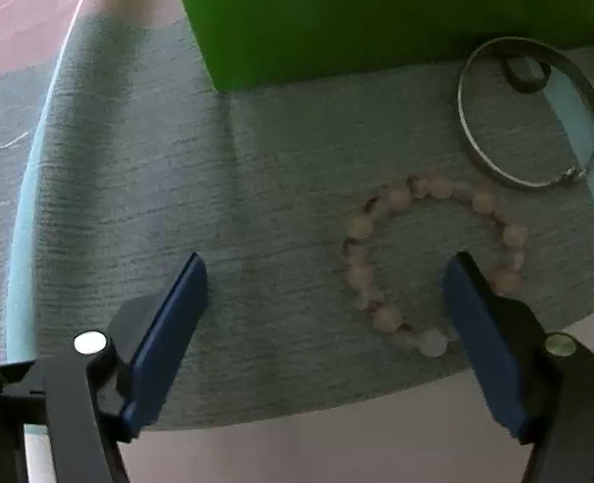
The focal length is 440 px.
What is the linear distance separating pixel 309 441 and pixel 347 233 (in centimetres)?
6.3

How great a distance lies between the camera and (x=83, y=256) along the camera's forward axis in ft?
0.44

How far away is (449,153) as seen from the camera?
0.447 feet

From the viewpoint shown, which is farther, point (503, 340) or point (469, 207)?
point (469, 207)

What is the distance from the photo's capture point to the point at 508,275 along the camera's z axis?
0.12 m

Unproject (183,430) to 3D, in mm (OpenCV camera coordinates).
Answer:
(-33, 57, 118)

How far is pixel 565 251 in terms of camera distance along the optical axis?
0.12m

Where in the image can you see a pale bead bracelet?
[430, 256]

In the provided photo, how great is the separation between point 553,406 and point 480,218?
3.05 inches

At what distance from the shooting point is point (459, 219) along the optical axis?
0.13 m

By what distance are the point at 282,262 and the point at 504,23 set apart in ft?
0.37

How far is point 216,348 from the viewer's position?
12.4cm

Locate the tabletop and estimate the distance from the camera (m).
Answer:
(112, 135), 0.146 m

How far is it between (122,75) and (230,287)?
0.10 m

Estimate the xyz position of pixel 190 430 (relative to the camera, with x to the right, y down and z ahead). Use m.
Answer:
(-0.031, 0.057, 0.118)

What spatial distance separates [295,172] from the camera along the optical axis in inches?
5.45

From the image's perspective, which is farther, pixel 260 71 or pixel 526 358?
pixel 260 71

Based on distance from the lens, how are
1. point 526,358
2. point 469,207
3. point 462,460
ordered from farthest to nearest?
point 469,207, point 462,460, point 526,358

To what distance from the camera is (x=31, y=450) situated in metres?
0.11

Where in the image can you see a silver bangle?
[531, 110]
